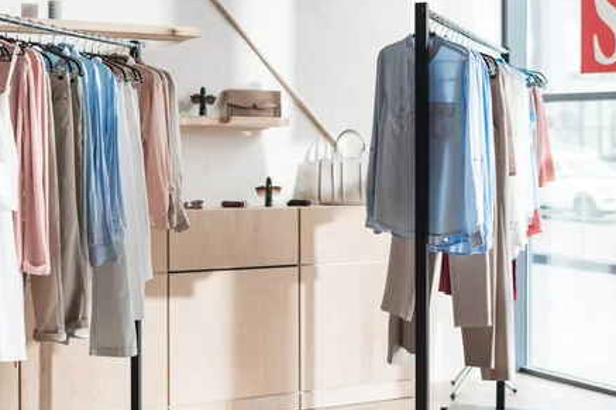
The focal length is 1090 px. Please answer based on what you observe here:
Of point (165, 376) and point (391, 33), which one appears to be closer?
point (165, 376)

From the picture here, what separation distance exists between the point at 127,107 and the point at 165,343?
1354 mm

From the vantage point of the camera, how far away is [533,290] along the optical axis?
608 cm

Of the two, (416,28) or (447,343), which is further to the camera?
(447,343)

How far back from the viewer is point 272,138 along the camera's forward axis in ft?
18.0

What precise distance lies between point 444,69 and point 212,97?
1863 mm

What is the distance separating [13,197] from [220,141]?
2.21 meters

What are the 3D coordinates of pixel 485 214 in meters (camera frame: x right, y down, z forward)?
(0.59, 0.03, 3.66)

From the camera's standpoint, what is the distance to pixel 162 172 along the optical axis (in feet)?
14.0

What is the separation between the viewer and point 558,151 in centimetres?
586

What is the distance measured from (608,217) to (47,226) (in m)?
3.17

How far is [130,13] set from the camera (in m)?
5.10

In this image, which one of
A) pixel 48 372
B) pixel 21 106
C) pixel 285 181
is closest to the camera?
pixel 21 106

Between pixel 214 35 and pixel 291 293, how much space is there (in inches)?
51.4

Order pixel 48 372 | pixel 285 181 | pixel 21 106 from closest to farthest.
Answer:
pixel 21 106
pixel 48 372
pixel 285 181

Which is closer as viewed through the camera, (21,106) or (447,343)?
(21,106)

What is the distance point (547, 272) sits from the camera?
19.6ft

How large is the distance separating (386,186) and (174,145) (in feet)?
3.60

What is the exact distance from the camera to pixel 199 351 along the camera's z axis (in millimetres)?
5020

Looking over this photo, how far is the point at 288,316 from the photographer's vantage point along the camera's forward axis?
17.1 feet

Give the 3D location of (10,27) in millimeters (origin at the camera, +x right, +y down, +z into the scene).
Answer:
(-1228, -733, 4512)

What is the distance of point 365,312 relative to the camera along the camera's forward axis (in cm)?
542

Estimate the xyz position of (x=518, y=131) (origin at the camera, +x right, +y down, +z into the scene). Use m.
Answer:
(0.81, -0.28, 4.20)
